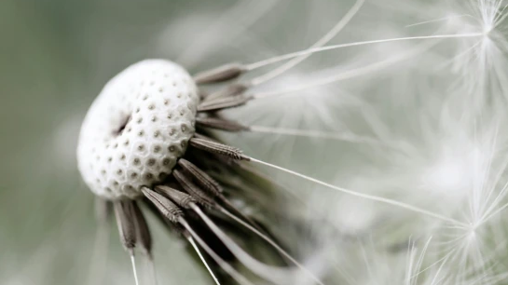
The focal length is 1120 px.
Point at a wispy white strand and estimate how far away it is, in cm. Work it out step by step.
Position in the image: (363, 195)
Endpoints: (249, 157), (465, 226)
Apparent size = √((465 − 249)² + (226 − 157)²) = 227 px
Actual size ≈ 1.1 cm
Distance = focal length × actual size ÷ apparent size = 1120 × 1.1 ÷ 227 = 5.4 cm
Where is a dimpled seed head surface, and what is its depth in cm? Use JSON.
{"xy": [136, 128], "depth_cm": 5.4}
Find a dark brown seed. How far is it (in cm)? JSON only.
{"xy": [217, 148], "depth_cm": 5.4}
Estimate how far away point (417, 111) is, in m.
0.069
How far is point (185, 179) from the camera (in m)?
0.055
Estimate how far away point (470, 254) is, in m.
0.056
